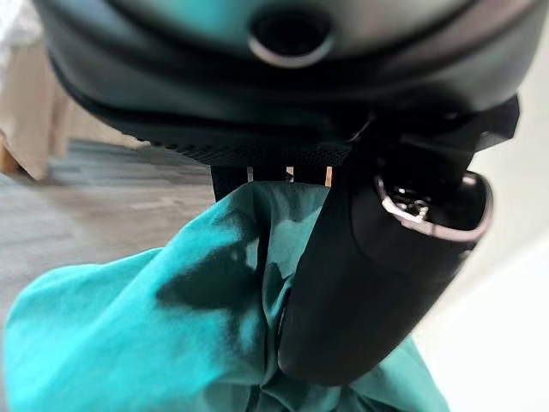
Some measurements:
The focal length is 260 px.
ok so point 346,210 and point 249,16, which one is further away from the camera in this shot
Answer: point 346,210
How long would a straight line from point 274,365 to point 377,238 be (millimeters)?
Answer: 55 mm
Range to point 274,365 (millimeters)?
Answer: 84 mm
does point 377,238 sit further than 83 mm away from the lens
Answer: no
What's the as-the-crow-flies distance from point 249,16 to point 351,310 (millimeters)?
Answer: 69 mm
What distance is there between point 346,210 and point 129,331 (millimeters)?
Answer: 79 mm
